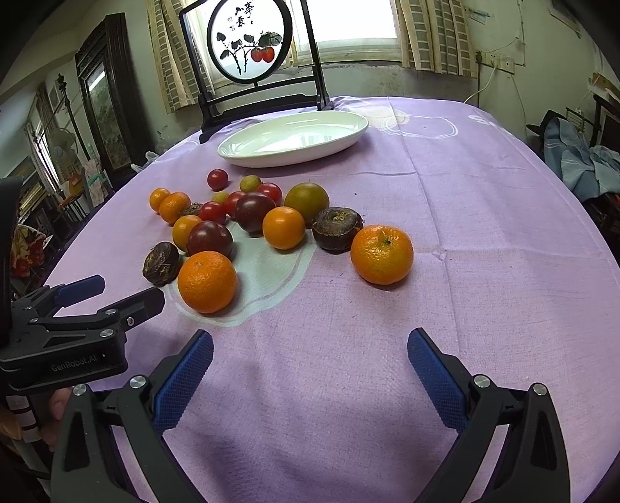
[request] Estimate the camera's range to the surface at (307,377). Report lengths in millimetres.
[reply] It's about 122 mm away.
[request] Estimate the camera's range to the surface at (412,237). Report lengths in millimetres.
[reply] It's about 187 mm away.
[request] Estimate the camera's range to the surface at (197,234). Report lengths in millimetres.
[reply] It's about 186 mm away.
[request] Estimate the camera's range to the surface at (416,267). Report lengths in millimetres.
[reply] It's about 164 mm away.
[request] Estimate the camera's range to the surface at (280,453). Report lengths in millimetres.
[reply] It's about 91 mm away.
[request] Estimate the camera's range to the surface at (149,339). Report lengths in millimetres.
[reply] It's about 155 mm away.
